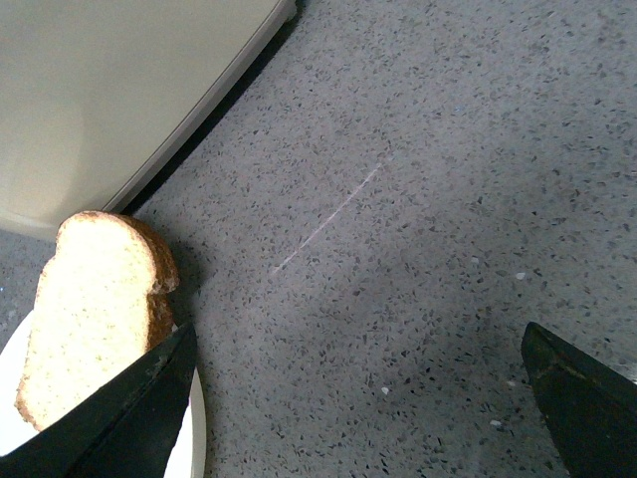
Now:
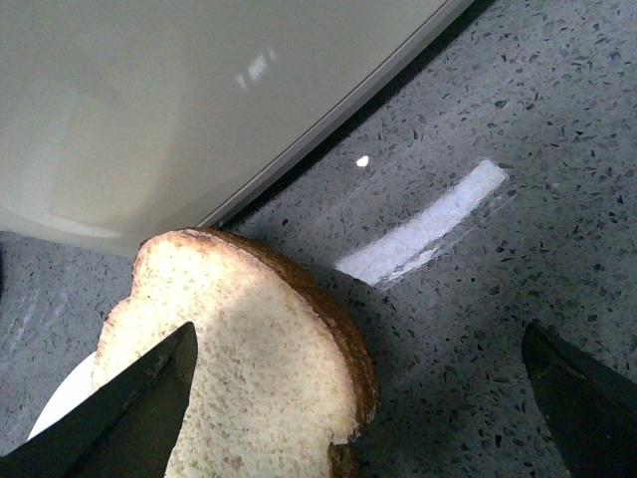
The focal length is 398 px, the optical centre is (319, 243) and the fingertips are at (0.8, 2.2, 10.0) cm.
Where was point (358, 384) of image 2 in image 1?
[158, 263]
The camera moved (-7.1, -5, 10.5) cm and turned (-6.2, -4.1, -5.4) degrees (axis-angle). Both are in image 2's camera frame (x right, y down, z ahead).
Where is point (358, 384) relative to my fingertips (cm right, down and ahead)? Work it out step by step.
Same point in image 1: (158, 263)
Lens distortion: small
Corrected for the turn = (158, 263) rotated by (6.2, 4.1, 5.4) degrees = (191, 206)
Shift in y = 206 - 384 = -178 px
Pixels from centre = 206 - 243 = -37 px
Depth = (focal length · move down - pixels from centre · move ahead) / shift = (398 · (-5) - (-37) · 10.5) / (-178) = (-1990 - (-388.5)) / (-178) = -1601.5 / (-178) = 9.0 cm
Right of the camera = (x - centre x) · depth / focal length = (358 - 319) · 9.0 / 398 = 0.9 cm
Down from the camera = (y - centre y) · depth / focal length = (384 - 243) · 9.0 / 398 = 3.2 cm
From the fingertips = (right, down, depth) - fingertips = (0.9, 3.2, 9.0) - (0.8, 2.2, 10.0) = (0.1, 1.0, -1.0) cm
Is that point where the fingertips would close? yes
